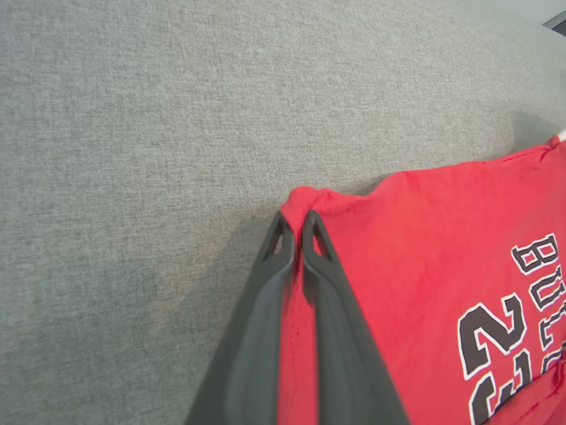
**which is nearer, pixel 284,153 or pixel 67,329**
Pixel 67,329.

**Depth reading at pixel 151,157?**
About 13.0 cm.

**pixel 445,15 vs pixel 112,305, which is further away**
Pixel 445,15.

